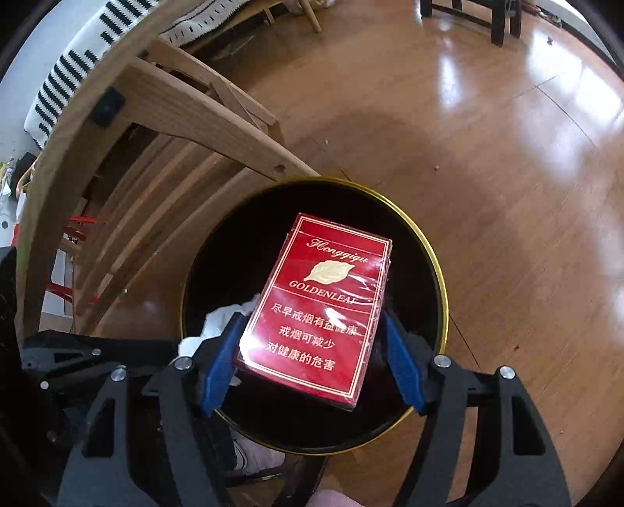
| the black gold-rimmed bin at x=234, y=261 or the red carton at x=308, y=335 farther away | black gold-rimmed bin |
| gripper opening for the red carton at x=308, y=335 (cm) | 5.6 |
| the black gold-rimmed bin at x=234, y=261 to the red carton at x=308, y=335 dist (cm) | 17.8 |
